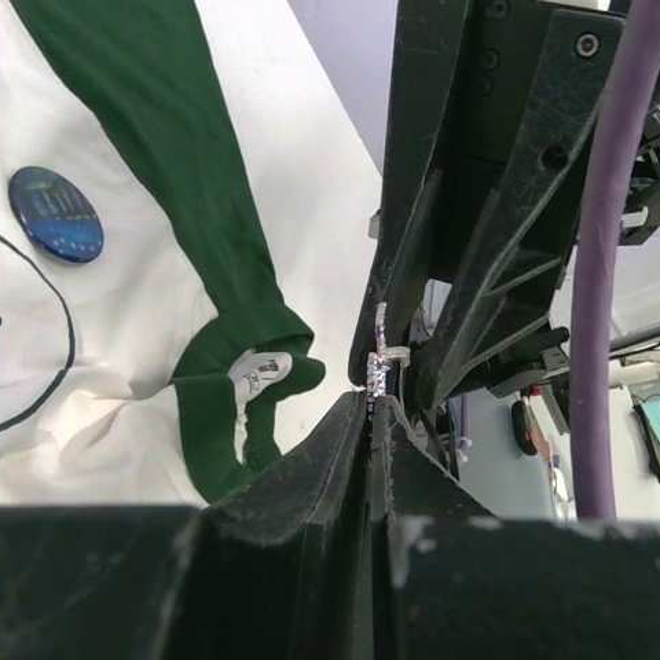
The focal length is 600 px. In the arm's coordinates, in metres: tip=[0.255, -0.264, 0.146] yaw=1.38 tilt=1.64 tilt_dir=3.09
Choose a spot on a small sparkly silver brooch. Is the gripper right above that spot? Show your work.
Small sparkly silver brooch: pixel (378, 369)
Going straight down, the gripper lands at: (21, 526)
Error right in the picture ≈ -0.002 m
Error up in the picture ≈ 0.009 m
Picture right, in the arm's axes = (cos(yaw), sin(yaw)) = (cos(1.38), sin(1.38)) = (0.190, 0.982)
Picture up, in the arm's axes = (-sin(yaw), cos(yaw)) = (-0.982, 0.190)
Move = error right · picture right + error up · picture up = -0.002 · (0.190, 0.982) + 0.009 · (-0.982, 0.190) = (-0.009, 0.000) m
Target = tip + move = (0.255, -0.264) + (-0.009, 0.000) = (0.246, -0.264) m
Distance to move = √((-0.009)² + 0.000²) = 0.009 m
Lined up (within 0.02 m)? 0.009 < 0.02, so yes
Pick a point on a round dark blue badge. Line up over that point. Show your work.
Round dark blue badge: pixel (55, 215)
Going straight down, the gripper lands at: (21, 526)
Error right in the picture ≈ -0.052 m, after correcting for the viewing angle (in raw pixels, the point is right of the landing spot)
Error up in the picture ≈ 0.114 m
Picture right, in the arm's axes = (cos(yaw), sin(yaw)) = (cos(1.38), sin(1.38)) = (0.190, 0.982)
Picture up, in the arm's axes = (-sin(yaw), cos(yaw)) = (-0.982, 0.190)
Move = error right · picture right + error up · picture up = -0.052 · (0.190, 0.982) + 0.114 · (-0.982, 0.190) = (-0.122, -0.029) m
Target = tip + move = (0.255, -0.264) + (-0.122, -0.029) = (0.133, -0.293) m
Distance to move = √((-0.122)² + (-0.029)²) = 0.125 m
Lined up before moving (within 0.02 m)? 0.125 ≥ 0.02, so no
